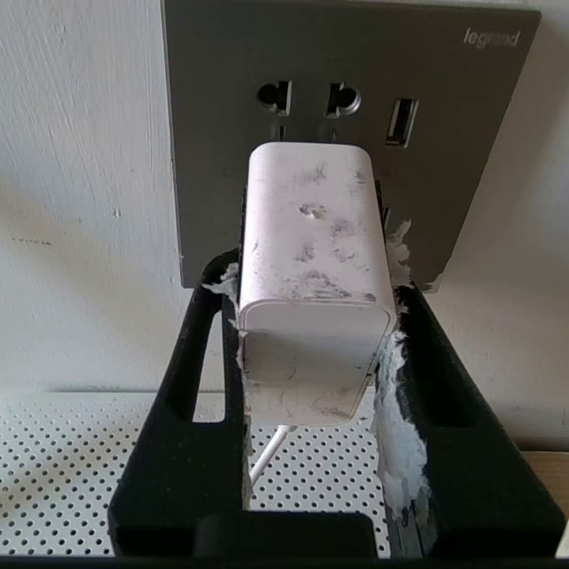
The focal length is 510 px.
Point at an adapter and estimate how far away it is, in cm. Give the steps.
Location: (314, 253)
Endpoints: (237, 289), (388, 274)
Span in pixels = sqrt((388 - 237)^2 + (289 - 274)^2) = 152 px
Physical span: about 2.9 cm
Distance = focal length * physical span / span in pixels = 510 * 2.9 / 152 = 9.7 cm
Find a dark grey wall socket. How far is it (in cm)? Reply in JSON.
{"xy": [227, 119], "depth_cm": 13.4}
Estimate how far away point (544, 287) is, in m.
0.182
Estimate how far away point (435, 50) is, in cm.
12.2
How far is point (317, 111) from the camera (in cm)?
13.3
